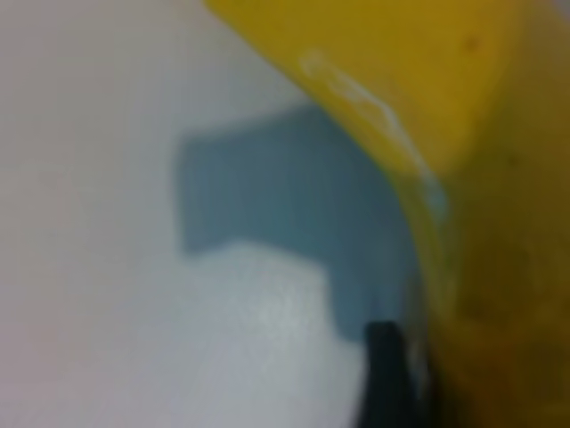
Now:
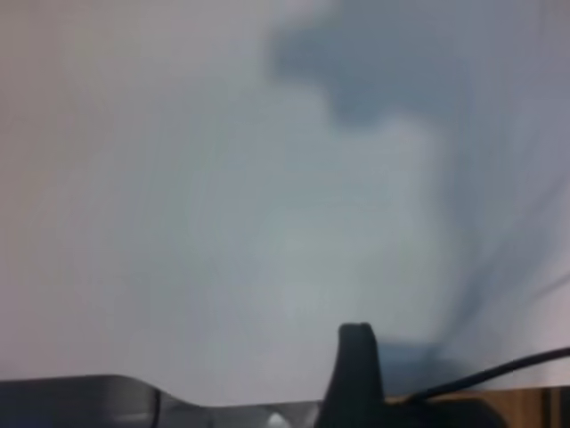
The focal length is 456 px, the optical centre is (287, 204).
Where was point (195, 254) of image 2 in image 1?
out of view
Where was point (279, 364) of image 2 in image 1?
out of view
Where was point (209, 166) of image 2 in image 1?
out of view
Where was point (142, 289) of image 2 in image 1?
out of view
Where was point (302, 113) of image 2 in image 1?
out of view
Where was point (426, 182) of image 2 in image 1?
out of view
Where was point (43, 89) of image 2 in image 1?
out of view
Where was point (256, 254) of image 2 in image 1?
out of view
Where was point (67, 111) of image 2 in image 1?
out of view
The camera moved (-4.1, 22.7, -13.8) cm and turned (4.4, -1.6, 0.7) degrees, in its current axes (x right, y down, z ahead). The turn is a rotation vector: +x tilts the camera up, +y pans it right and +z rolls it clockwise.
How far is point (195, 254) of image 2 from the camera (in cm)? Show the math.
In image 1: out of view, so can't triangulate
Depth by eye ≈ 33.0 cm
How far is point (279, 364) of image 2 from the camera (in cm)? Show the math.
In image 1: out of view, so can't triangulate
Depth by eye ≈ 33.2 cm
